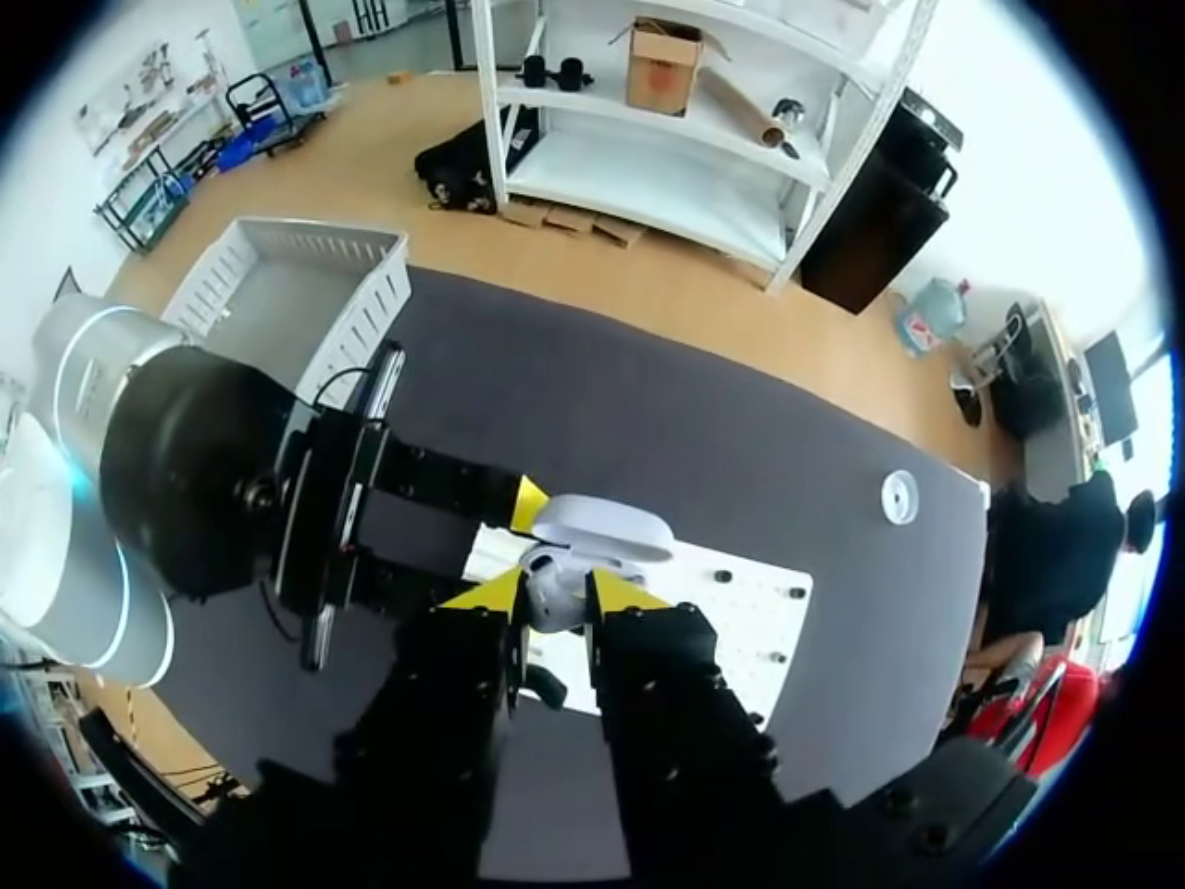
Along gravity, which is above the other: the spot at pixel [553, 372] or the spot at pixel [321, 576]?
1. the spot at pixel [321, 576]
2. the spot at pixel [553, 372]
1

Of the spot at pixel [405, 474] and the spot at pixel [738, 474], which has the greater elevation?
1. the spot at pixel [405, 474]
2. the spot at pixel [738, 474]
1

